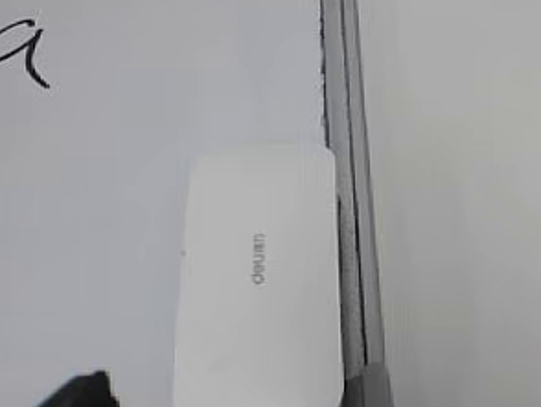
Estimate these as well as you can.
[INFO] eraser (x, y): (258, 295)
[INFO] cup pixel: not in view
[INFO] sensor-to-point (111, 313) distance: 38.6 cm
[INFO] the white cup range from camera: not found
